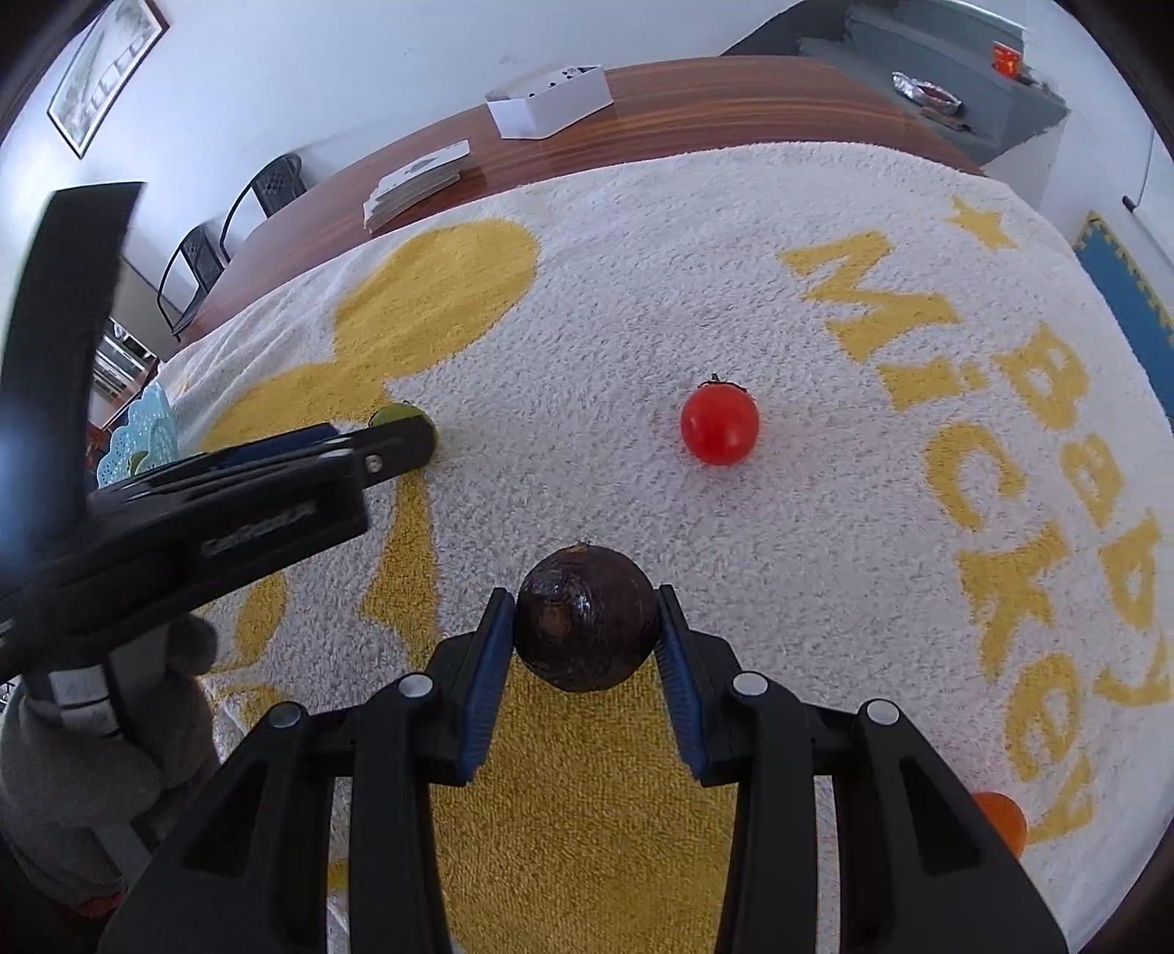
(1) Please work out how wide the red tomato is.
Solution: 3 centimetres
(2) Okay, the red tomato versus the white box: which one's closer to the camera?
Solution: The red tomato
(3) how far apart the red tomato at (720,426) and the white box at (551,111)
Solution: 37 centimetres
